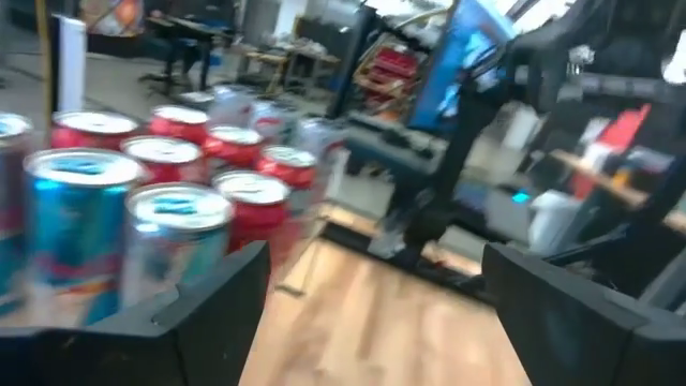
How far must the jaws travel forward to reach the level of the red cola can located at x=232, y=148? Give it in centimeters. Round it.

Approx. 26 cm.

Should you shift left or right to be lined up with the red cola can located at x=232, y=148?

Left.

